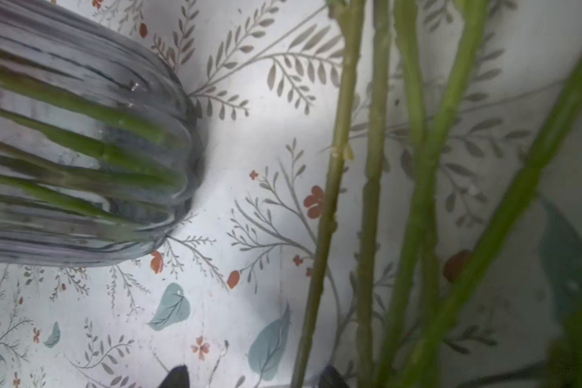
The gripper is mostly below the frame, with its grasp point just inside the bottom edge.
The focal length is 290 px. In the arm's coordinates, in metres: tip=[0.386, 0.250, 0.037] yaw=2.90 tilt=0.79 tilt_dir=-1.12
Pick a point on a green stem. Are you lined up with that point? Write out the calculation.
Green stem: pixel (422, 200)
Going straight down, the gripper lands at: (286, 358)
Error right in the image ≈ 0.050 m
Error up in the image ≈ 0.056 m
Image right, in the arm's axes = (cos(yaw), sin(yaw)) = (cos(2.90), sin(2.90)) = (-0.971, 0.239)
Image up, in the arm's axes = (-sin(yaw), cos(yaw)) = (-0.239, -0.971)
Move = error right * image right + error up * image up = 0.050 * (-0.971, 0.239) + 0.056 * (-0.239, -0.971) = (-0.062, -0.042) m
Target = tip + move = (0.386, 0.250) + (-0.062, -0.042) = (0.324, 0.208) m
Distance to move = sqrt((-0.062)^2 + (-0.042)^2) = 0.075 m
Lined up (within 0.02 m)? 0.075 >= 0.02, so no
